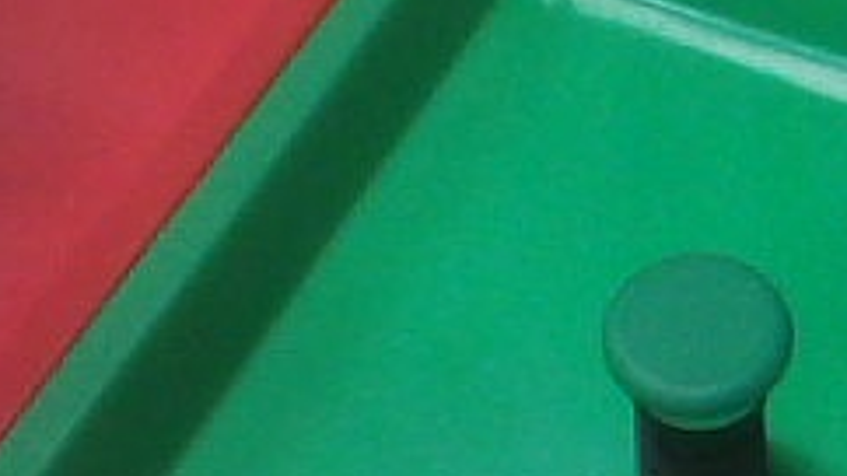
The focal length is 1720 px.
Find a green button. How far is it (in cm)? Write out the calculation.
Pixel: (698, 334)
Edges: (636, 401), (762, 275)
Size in the image = sqrt((762 - 636)^2 + (401 - 275)^2) = 178 px
True size ≈ 3.6 cm
Distance = focal length * true size / size in the image = 1720 * 3.6 / 178 = 34.8 cm
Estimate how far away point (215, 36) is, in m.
0.48
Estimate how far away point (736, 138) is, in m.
0.46
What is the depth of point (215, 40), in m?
0.48
